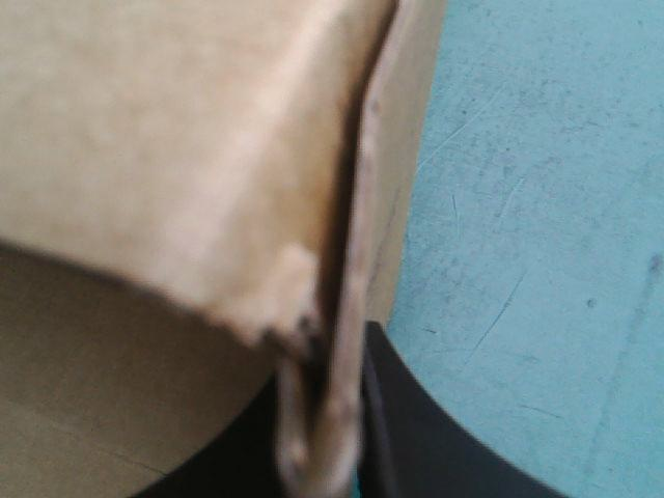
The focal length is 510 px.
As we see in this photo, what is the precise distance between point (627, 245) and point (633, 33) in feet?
0.425

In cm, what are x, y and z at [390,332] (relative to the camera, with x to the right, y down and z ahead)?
(2.8, 5.0, 23.8)

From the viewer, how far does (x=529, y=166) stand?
265 millimetres

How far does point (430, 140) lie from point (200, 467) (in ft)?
0.763

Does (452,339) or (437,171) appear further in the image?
(437,171)

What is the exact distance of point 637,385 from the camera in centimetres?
22.5

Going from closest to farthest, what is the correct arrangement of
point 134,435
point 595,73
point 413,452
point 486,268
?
point 413,452
point 134,435
point 486,268
point 595,73

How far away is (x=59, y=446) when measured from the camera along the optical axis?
21.8 centimetres

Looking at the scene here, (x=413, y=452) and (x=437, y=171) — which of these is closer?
(x=413, y=452)

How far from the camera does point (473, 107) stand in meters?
0.280

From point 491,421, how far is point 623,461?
0.180 ft

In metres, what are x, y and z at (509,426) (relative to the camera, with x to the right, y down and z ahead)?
(0.077, 0.087, 0.221)

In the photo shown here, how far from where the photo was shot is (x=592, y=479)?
21.3 cm

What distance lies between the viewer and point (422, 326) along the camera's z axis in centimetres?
23.8

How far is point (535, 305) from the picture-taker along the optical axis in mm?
239

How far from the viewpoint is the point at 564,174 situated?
0.263m

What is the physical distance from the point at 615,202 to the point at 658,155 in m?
0.037

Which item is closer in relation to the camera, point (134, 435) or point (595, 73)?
point (134, 435)

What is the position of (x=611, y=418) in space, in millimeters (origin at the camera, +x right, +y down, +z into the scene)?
(120, 83, 221)

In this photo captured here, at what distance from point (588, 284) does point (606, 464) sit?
0.251 ft

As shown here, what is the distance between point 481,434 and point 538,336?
51 millimetres

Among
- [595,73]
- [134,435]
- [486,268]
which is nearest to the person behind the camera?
[134,435]

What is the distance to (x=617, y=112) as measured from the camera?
0.899 ft
